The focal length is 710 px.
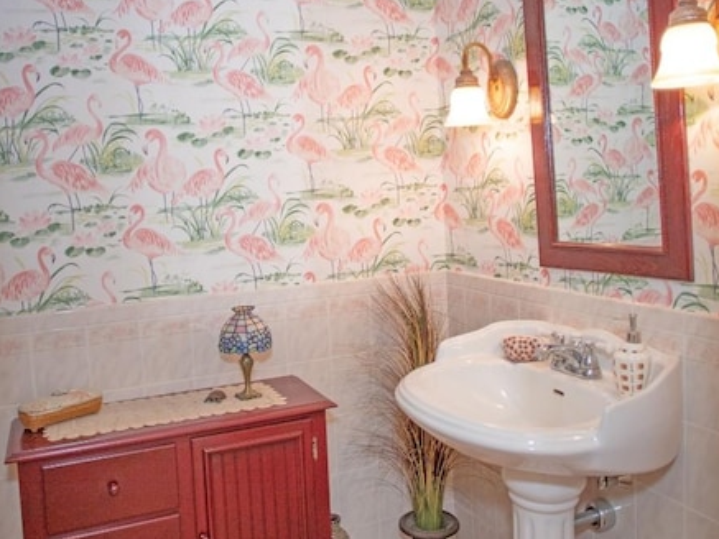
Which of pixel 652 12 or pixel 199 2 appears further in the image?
pixel 199 2

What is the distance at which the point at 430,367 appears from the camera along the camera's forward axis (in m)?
2.15

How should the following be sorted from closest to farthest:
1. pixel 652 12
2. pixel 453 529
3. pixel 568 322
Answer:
pixel 652 12 → pixel 568 322 → pixel 453 529

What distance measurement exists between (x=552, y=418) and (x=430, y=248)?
3.40 feet

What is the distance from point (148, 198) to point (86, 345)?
540 mm

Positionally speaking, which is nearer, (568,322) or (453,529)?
(568,322)

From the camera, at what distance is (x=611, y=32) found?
2.03 meters

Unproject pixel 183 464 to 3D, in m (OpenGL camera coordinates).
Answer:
(-0.53, -0.58, -2.12)

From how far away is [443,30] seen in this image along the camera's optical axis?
2.80m

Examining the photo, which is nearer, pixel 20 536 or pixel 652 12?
pixel 652 12

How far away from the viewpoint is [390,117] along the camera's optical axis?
279cm

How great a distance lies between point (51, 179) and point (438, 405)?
4.78ft

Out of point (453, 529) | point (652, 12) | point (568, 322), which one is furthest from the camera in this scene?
point (453, 529)

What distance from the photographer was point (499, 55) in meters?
2.48

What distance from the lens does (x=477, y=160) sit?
266cm

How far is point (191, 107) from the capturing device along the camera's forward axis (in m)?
2.48

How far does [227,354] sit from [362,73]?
117cm

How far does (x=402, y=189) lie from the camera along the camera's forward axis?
2.83m

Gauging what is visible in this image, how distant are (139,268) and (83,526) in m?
0.85

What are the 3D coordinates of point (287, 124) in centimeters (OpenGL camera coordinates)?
(-27, 53, -262)

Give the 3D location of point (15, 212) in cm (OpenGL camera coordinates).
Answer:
(-111, 18, -229)

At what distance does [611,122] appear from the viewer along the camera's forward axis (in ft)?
6.75

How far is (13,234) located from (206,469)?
0.98m
